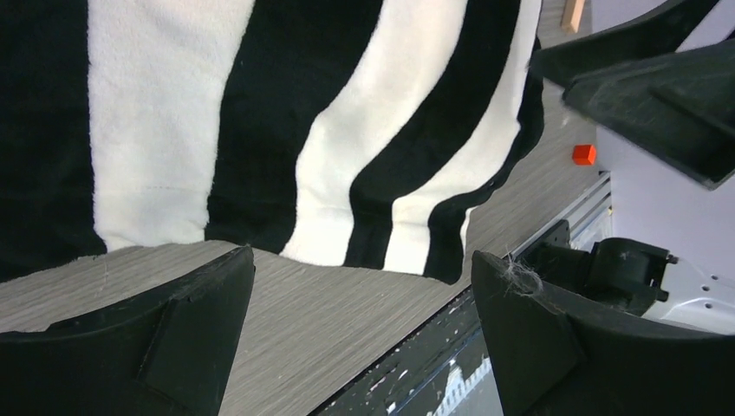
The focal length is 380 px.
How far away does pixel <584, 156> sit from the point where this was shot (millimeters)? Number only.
598
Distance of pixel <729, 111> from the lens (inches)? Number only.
6.5
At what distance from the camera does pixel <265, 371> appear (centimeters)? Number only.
28.1
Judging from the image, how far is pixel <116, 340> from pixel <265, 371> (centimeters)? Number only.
23.7
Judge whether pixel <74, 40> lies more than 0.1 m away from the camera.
yes
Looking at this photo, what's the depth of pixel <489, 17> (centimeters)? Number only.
26.3
